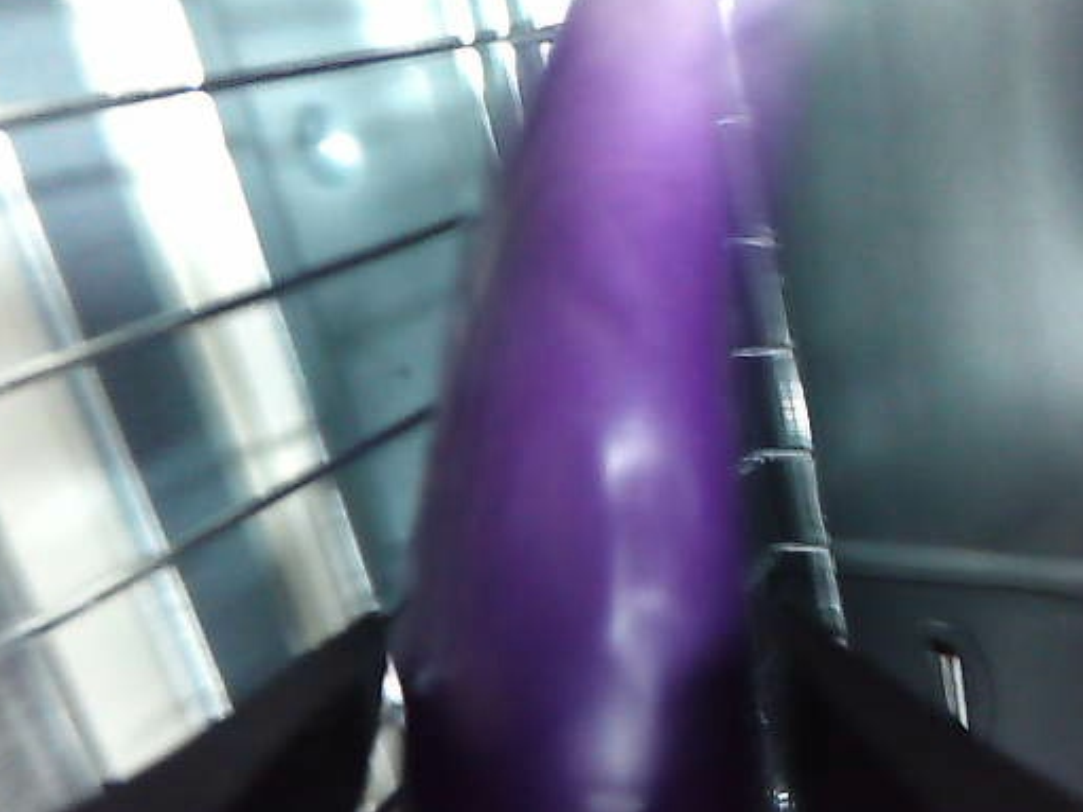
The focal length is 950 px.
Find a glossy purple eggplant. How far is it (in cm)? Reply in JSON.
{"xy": [590, 522], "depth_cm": 9.3}
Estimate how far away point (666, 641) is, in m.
0.092
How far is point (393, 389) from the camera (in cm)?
22.5
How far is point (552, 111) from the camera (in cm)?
10.3
